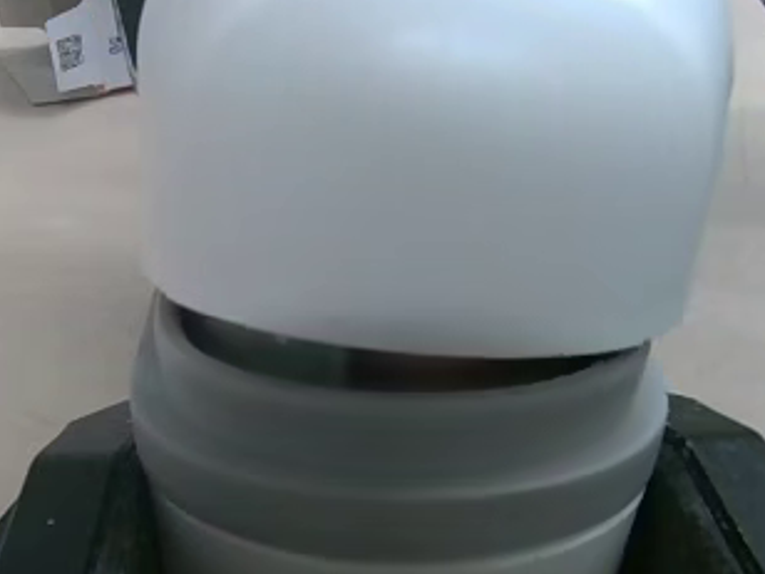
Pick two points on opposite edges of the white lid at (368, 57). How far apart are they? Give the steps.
Actual size ≈ 3.9 cm
Endpoints: (140, 34), (725, 95)
Size in pixels = sqrt((725 - 140)^2 + (95 - 34)^2) = 588 px
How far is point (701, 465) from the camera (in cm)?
7.6
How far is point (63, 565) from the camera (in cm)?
6.7
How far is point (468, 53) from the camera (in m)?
0.057
